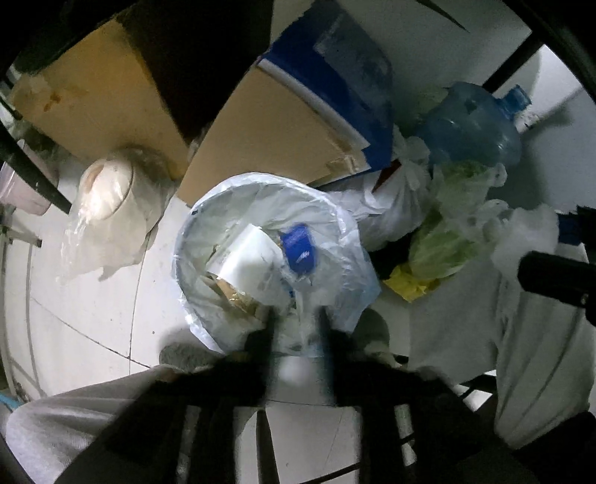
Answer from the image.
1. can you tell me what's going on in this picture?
it's a view down at a tiled floor with a lined bin in the middle, surrounded by cardboard, plastic bags and a blue jug, with someone's legs in grey pants nearby.
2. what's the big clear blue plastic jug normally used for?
holding drinking water
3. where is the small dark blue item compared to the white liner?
the small dark blue item is inside the white liner.
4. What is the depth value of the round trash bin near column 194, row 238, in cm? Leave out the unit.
28.9
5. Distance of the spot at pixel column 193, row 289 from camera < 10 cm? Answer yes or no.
no
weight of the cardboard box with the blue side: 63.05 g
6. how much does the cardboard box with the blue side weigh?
it weighs 63.05 g.
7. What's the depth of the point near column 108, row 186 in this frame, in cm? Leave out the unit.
32.0
